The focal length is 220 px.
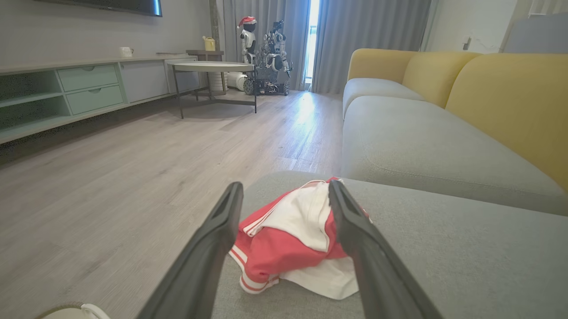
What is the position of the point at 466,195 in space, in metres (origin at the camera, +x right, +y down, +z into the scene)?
(0.476, 0.068, 0.548)

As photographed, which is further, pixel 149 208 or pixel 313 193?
pixel 149 208

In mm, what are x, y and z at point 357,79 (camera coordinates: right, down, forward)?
(833, -1012, 2419)

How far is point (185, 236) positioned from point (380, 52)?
9.202 feet

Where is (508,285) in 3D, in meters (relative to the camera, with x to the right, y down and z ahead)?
(0.264, 0.137, 0.237)

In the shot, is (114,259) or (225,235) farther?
(114,259)

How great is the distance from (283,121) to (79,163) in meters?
1.521

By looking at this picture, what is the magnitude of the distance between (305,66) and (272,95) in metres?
0.929

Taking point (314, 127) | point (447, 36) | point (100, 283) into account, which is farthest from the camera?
point (447, 36)

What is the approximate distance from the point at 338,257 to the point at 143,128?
77.49 inches

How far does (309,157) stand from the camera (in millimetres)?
1423

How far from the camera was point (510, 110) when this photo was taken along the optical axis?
0.831 meters

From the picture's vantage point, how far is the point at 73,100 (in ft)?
4.548

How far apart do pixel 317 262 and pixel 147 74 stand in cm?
235.0

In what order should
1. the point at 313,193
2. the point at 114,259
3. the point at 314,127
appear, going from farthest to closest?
the point at 314,127
the point at 114,259
the point at 313,193

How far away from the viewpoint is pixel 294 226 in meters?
0.257

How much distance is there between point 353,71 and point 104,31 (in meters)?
2.611

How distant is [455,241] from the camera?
30.1cm

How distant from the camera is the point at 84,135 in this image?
5.180 ft

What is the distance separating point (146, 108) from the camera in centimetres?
230.6

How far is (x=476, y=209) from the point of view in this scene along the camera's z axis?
1.227 feet

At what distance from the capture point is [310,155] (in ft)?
4.753

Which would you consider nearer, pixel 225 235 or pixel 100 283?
pixel 225 235
